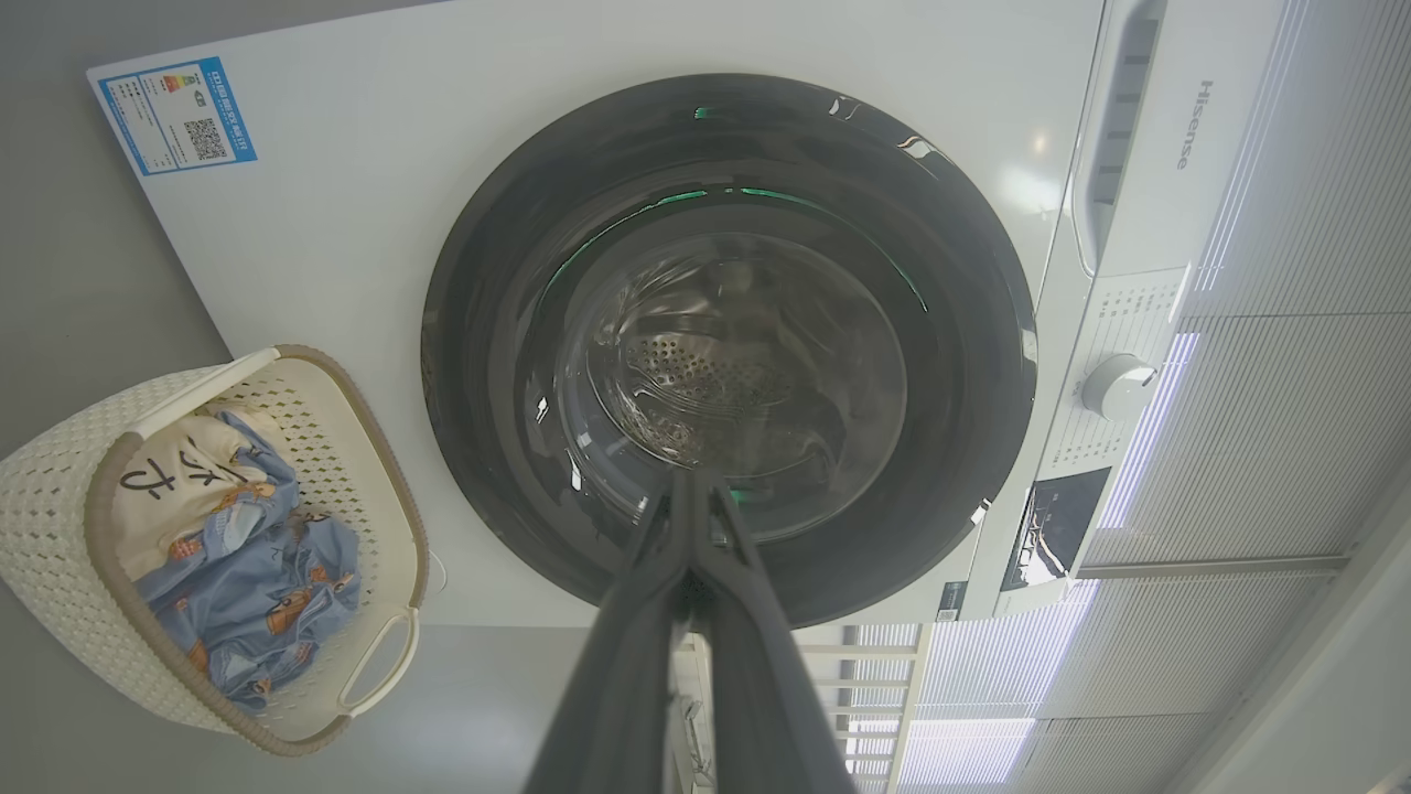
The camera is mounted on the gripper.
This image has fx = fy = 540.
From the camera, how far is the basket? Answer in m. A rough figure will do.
0.53 m
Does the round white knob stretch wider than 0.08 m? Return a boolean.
false
